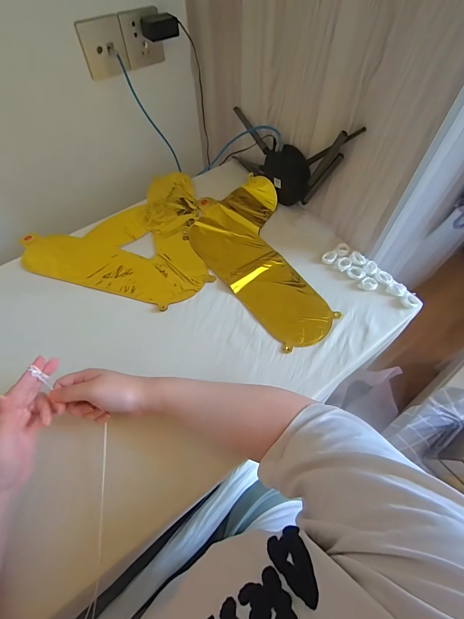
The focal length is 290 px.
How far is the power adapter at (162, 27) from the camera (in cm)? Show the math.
Edges: (140, 27), (179, 27)
True size ≈ 7.9 cm
Size in pixels = 179 - 140 = 39 px
Distance = focal length · true size / size in pixels = 290 · 7.9 / 39 = 58.7 cm
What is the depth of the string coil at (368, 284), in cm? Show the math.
Edges: (358, 284), (378, 284)
True size ≈ 3.7 cm
Size in pixels = 378 - 358 = 20 px
Distance = focal length · true size / size in pixels = 290 · 3.7 / 20 = 53.6 cm
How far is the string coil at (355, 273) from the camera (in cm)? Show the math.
Edges: (346, 273), (365, 273)
True size ≈ 3.7 cm
Size in pixels = 365 - 346 = 19 px
Distance = focal length · true size / size in pixels = 290 · 3.7 / 19 = 56.5 cm
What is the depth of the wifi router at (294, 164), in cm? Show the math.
Edges: (244, 126), (365, 126)
True size ≈ 24.9 cm
Size in pixels = 365 - 244 = 121 px
Distance = focal length · true size / size in pixels = 290 · 24.9 / 121 = 59.7 cm
